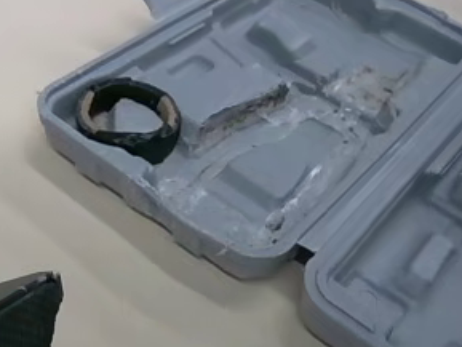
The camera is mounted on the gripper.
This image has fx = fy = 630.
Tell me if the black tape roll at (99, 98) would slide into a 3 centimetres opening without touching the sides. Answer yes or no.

No

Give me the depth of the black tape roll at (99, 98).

26.7 centimetres

